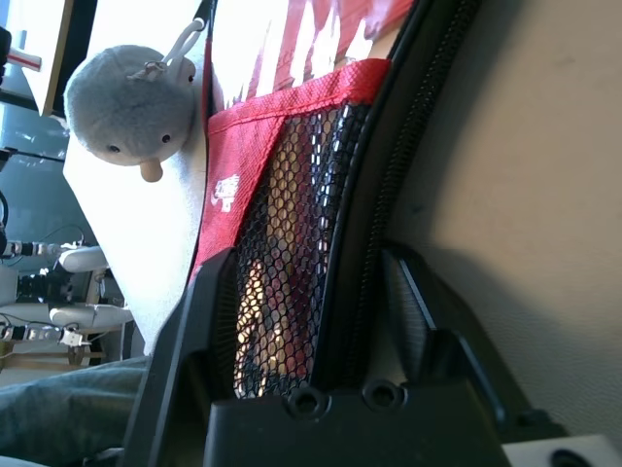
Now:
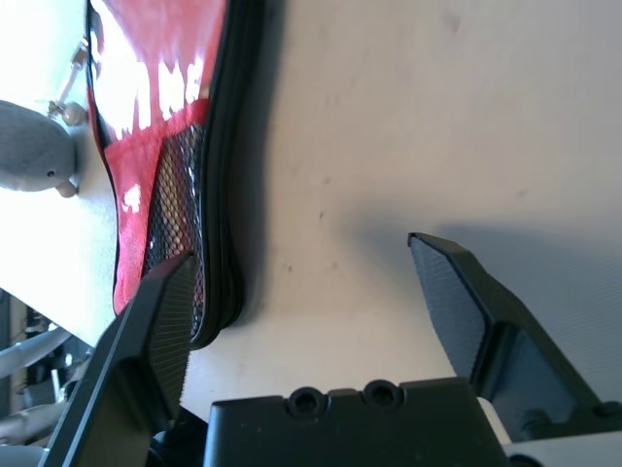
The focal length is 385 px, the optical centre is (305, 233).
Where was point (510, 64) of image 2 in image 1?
out of view
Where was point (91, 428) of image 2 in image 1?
on the gripper
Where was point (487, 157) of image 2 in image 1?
out of view
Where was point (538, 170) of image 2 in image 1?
out of view
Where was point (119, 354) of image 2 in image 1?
on the gripper
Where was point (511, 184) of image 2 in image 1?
out of view
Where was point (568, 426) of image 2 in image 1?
on the gripper
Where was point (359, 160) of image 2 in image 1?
out of view
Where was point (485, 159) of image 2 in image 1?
out of view
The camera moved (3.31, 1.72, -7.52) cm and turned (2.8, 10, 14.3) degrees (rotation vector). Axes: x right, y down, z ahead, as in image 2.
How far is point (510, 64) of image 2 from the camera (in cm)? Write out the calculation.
Same point in image 1: out of view, so can't triangulate
Depth by eye ≈ 13.0 cm
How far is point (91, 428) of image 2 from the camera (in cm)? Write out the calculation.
Same point in image 1: it moves with the camera, so can't triangulate
Depth by eye ≈ 6.8 cm
